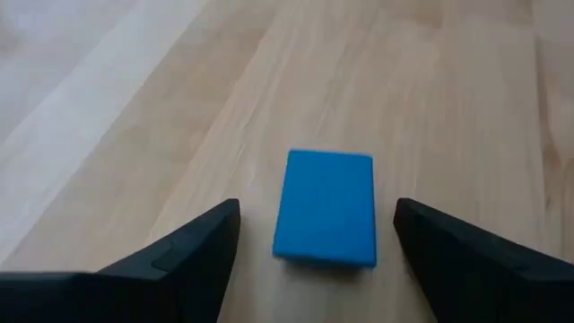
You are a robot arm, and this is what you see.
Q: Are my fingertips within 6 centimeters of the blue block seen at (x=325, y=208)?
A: Yes.
